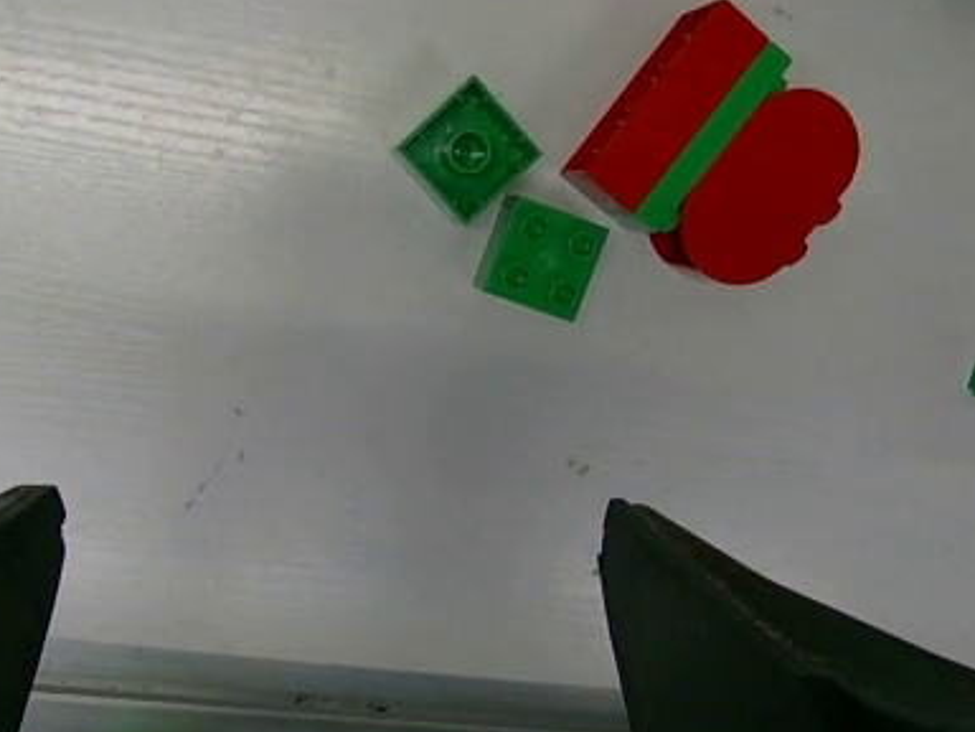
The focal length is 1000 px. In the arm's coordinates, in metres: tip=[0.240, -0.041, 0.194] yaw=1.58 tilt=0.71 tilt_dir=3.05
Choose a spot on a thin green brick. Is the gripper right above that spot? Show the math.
Thin green brick: pixel (470, 148)
Where the gripper would land: (302, 354)
Gap right in the image ≈ 0.052 m
Gap up in the image ≈ 0.067 m
Image right, in the arm's axes = (cos(yaw), sin(yaw)) = (cos(1.58), sin(1.58)) = (-0.009, 1.000)
Image up, in the arm's axes = (-sin(yaw), cos(yaw)) = (-1.000, -0.009)
Move = gap right * image right + gap up * image up = 0.052 * (-0.009, 1.000) + 0.067 * (-1.000, -0.009) = (-0.067, 0.051) m
Target = tip + move = (0.240, -0.041) + (-0.067, 0.051) = (0.173, 0.010) m
Distance to move = sqrt((-0.067)^2 + 0.051^2) = 0.084 m
Lined up (within 0.02 m)? 0.084 >= 0.02, so no
